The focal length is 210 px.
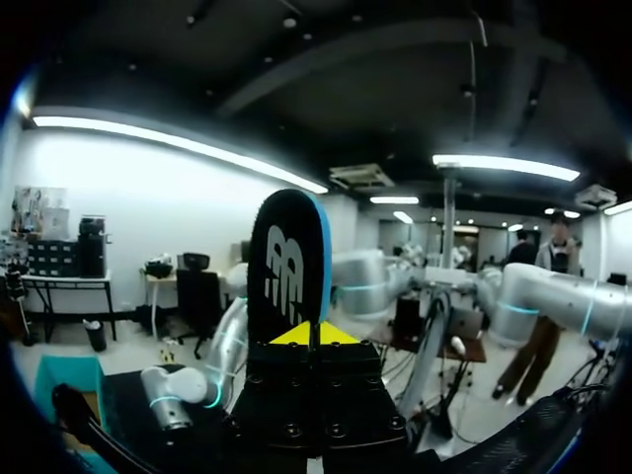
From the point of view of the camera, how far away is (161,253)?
2.313 meters

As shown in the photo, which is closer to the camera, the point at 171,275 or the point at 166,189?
the point at 171,275

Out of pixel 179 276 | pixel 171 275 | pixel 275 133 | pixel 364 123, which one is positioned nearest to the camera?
pixel 179 276

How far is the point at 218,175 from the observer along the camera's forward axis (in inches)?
119.52

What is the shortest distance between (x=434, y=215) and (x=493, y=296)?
6.122 metres

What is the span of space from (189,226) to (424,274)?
304.2 cm

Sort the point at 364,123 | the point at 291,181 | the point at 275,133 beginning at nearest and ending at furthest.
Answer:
the point at 364,123
the point at 275,133
the point at 291,181

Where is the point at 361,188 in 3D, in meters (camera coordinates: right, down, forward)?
(1.000, -1.252, 4.567)

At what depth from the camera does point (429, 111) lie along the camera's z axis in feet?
7.428

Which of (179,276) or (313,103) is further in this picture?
(313,103)

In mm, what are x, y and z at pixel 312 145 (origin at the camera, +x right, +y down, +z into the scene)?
(-114, -2052, 4058)

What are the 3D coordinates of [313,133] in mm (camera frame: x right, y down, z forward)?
(-84, -2059, 3551)

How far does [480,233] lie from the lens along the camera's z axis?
5310 millimetres

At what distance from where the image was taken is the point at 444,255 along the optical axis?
2.544 feet

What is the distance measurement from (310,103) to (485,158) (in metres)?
2.526

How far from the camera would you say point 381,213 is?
6491mm

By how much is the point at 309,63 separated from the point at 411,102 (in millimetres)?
1598

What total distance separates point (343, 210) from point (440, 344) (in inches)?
192.35

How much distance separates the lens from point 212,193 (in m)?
2.983

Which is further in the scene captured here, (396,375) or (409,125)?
(409,125)

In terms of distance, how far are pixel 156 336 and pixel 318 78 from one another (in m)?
3.772

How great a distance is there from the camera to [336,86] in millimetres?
2190

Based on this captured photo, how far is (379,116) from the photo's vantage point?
2.711 metres
